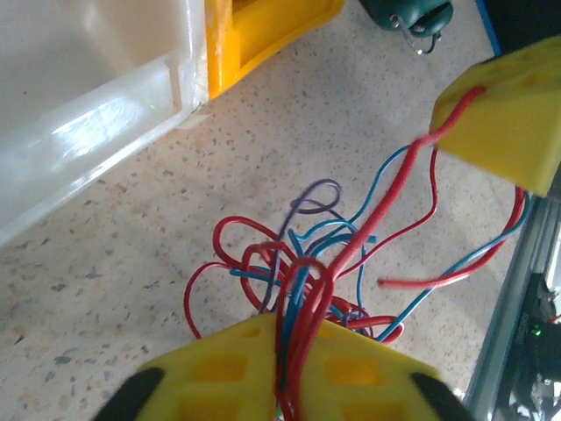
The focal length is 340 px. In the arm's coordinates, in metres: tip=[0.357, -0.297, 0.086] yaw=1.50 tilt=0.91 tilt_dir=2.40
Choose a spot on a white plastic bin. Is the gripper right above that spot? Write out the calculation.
White plastic bin: at (102, 74)
Going straight down, the gripper lands at: (178, 312)
Gap right in the image ≈ -0.042 m
Gap up in the image ≈ 0.098 m
Image right, in the arm's axes = (cos(yaw), sin(yaw)) = (cos(1.50), sin(1.50)) = (0.071, 0.997)
Image up, in the arm's axes = (-sin(yaw), cos(yaw)) = (-0.997, 0.071)
Move = gap right × image right + gap up × image up = -0.042 × (0.071, 0.997) + 0.098 × (-0.997, 0.071) = (-0.101, -0.035) m
Target = tip + move = (0.357, -0.297) + (-0.101, -0.035) = (0.256, -0.332) m
Length of the move = √((-0.101)² + (-0.035)²) = 0.107 m
Lined up (within 0.02 m)? 0.107 ≥ 0.02, so no
